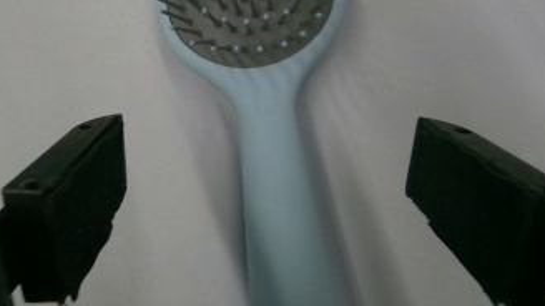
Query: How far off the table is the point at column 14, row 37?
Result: Around 0.0 centimeters.
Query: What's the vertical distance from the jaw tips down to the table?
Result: Around 2.9 centimeters.
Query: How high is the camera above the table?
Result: Around 14.1 centimeters.
